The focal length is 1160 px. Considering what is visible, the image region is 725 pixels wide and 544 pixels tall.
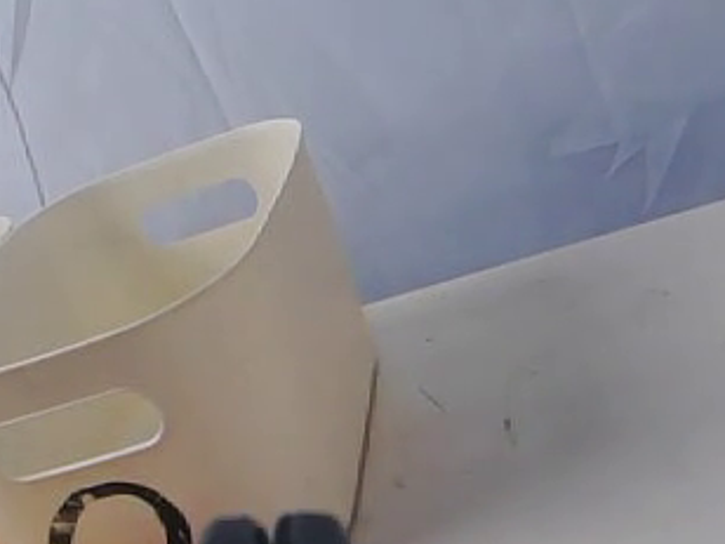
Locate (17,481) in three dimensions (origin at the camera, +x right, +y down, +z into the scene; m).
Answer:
(-0.141, 0.086, 0.467)

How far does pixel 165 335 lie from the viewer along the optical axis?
0.431 meters

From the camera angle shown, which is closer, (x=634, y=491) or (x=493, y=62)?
(x=634, y=491)

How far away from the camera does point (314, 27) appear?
2.672 ft

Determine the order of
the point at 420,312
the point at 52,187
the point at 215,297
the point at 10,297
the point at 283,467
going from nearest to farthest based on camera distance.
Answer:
the point at 215,297 → the point at 283,467 → the point at 10,297 → the point at 420,312 → the point at 52,187

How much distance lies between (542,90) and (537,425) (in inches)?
13.27

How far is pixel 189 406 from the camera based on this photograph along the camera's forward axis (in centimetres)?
44.6

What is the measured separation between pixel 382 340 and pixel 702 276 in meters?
0.182

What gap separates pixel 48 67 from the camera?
33.52 inches

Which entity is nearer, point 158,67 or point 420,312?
point 420,312

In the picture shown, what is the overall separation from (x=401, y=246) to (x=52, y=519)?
17.97 inches

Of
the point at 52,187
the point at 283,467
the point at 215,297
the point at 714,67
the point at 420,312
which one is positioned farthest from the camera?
the point at 52,187

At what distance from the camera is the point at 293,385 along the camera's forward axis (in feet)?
1.591

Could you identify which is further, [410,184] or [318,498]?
[410,184]

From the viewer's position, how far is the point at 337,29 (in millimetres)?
813

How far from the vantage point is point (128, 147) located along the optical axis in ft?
2.869

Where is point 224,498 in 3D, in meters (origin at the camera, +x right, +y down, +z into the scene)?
(-0.056, 0.092, 0.467)

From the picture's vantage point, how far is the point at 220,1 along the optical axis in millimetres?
813

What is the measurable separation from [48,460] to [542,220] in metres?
0.492

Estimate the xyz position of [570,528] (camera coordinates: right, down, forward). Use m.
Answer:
(0.083, 0.103, 0.473)

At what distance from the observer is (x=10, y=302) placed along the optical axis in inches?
23.74

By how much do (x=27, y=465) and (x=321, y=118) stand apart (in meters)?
0.440

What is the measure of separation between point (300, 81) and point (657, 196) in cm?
26.8
